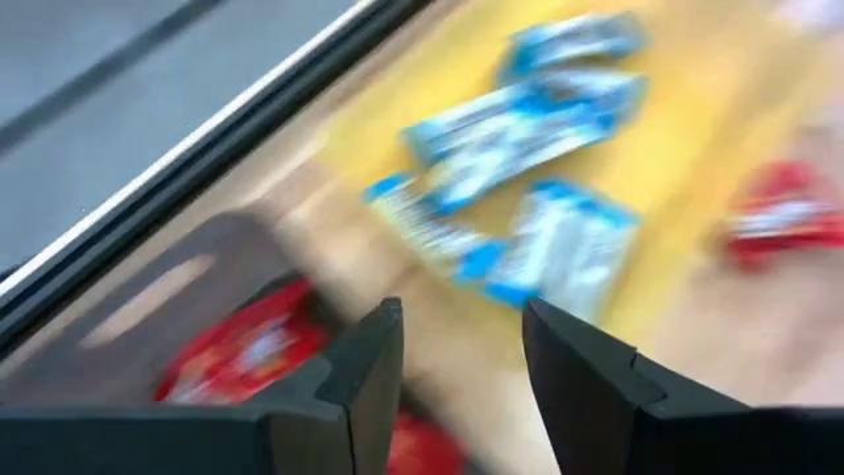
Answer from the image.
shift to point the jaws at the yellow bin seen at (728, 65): Right: 21.6 cm, up: 7.2 cm
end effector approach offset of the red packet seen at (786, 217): 15.7 cm
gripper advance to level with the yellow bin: 24.7 cm
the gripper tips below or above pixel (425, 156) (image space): Below
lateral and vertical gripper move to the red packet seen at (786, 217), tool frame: Right: 21.4 cm, down: 2.0 cm
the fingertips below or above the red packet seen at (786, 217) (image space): Below
